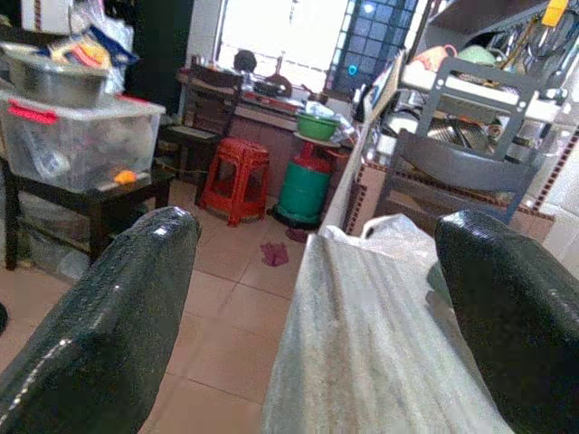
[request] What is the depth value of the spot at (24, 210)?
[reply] From the lens, the spot at (24, 210) is about 1.188 m away.
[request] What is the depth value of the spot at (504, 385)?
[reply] From the lens, the spot at (504, 385) is about 0.072 m away.
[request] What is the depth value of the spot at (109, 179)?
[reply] From the lens, the spot at (109, 179) is about 1.150 m away.
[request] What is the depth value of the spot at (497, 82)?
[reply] From the lens, the spot at (497, 82) is about 1.078 m away.
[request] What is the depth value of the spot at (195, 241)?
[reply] From the lens, the spot at (195, 241) is about 0.100 m away.
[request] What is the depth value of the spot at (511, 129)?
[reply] From the lens, the spot at (511, 129) is about 1.093 m away.
